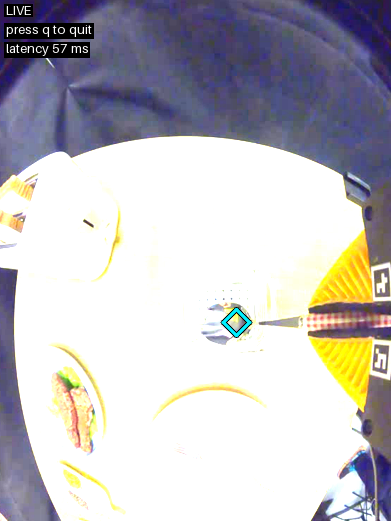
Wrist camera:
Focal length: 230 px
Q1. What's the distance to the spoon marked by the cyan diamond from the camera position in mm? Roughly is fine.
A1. approximately 180 millimeters

